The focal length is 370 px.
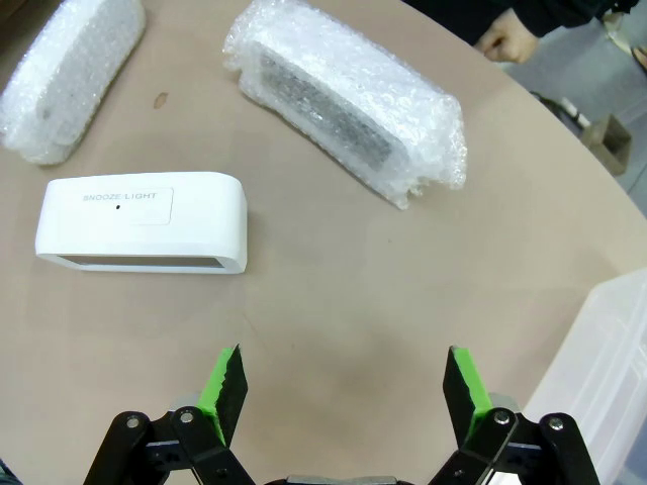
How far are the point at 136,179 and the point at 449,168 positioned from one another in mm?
181

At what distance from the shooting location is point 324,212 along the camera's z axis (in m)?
0.266

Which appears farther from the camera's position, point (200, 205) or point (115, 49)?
point (115, 49)

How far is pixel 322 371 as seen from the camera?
0.810 ft

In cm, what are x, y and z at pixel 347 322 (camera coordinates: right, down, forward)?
(1.6, 5.1, 25.4)

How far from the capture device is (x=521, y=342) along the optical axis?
265 mm

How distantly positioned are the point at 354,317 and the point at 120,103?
262 mm

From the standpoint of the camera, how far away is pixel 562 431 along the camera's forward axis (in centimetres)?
7.6

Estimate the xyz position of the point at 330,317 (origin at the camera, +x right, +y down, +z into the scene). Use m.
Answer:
(0.004, 0.048, 0.253)

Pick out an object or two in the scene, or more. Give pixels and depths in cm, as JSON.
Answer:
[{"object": "white clock", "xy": [143, 223], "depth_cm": 18.2}, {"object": "wrapped clock", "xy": [349, 112], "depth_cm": 21.2}]

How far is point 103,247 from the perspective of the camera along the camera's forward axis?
0.178m

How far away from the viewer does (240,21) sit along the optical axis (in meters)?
0.213

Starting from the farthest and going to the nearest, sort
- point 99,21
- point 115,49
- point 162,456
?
point 115,49 > point 99,21 > point 162,456

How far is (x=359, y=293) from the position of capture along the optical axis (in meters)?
0.258

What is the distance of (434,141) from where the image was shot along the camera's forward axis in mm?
202

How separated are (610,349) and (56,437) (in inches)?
16.72

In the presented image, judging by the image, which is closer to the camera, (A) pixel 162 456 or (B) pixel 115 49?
(A) pixel 162 456

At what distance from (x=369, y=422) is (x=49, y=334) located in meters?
0.258
